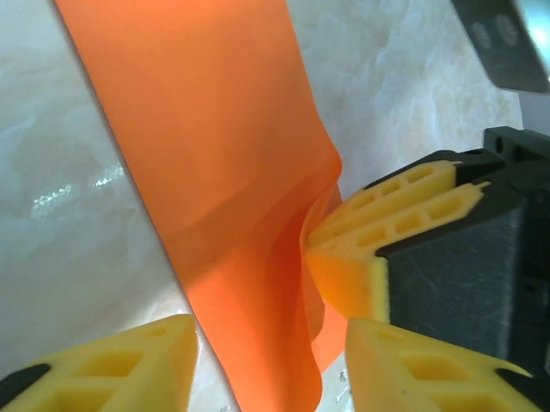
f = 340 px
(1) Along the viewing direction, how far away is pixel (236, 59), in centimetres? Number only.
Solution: 13.1
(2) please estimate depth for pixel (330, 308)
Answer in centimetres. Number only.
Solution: 16.9
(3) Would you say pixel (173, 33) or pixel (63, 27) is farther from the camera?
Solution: pixel (173, 33)
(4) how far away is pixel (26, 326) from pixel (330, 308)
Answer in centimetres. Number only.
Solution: 12.6
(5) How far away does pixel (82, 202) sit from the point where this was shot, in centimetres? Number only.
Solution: 9.6
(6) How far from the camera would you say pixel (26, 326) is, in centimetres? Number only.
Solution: 8.7
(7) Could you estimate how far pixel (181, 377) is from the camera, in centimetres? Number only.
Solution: 8.0
